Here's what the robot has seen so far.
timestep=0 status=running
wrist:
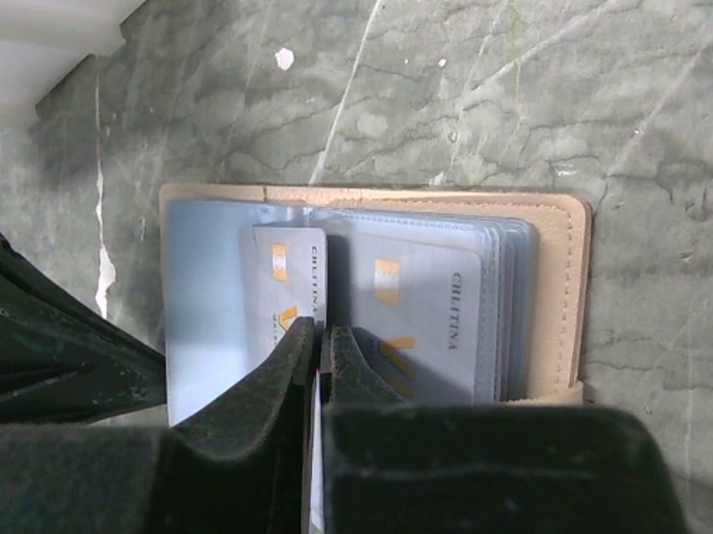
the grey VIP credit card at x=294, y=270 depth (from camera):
0.16 m.
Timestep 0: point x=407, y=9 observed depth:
0.14 m.
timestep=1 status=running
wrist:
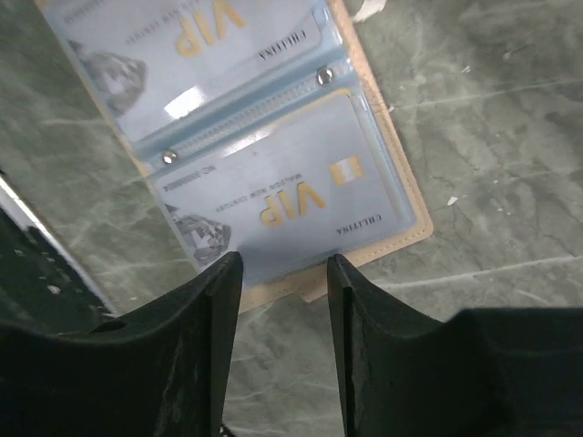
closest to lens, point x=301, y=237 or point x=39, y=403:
Point x=39, y=403.
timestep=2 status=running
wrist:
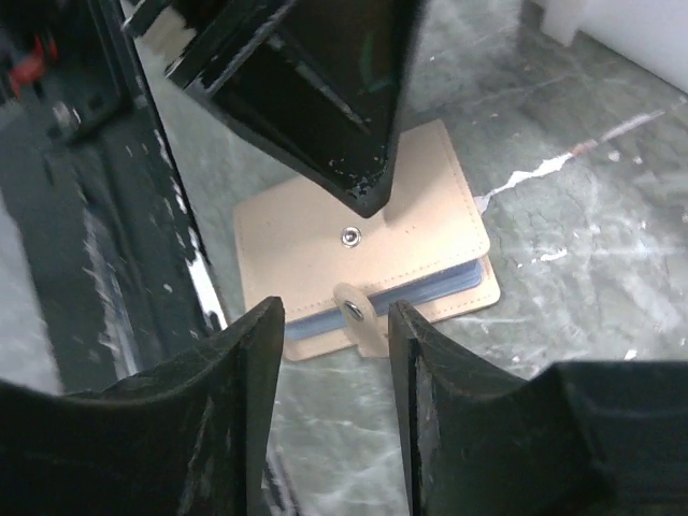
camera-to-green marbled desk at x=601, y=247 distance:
0.17 m.
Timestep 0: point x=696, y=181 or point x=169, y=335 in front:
Point x=696, y=181.
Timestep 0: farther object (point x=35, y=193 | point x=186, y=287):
Point x=35, y=193.
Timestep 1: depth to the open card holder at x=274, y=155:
0.14 m.
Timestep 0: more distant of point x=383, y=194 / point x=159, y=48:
Point x=159, y=48.
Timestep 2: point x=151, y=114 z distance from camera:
0.25 m.
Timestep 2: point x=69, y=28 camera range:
0.26 m.
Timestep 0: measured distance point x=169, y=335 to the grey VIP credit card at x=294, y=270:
0.08 m.
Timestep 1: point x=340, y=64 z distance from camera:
0.14 m.
